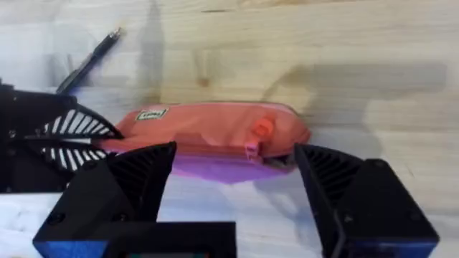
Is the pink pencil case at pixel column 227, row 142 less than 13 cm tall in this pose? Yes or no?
Yes.
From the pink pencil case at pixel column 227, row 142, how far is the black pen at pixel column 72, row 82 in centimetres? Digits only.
26.0
